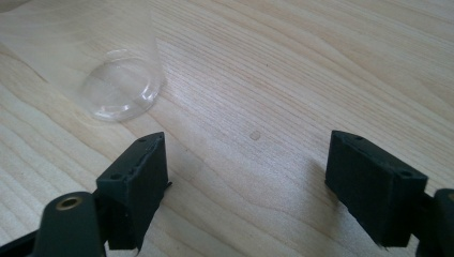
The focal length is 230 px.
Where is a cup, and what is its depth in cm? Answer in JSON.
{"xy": [84, 40], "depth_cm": 14.9}
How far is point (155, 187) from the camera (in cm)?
7.9
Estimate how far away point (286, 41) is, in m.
0.148
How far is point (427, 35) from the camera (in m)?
0.151
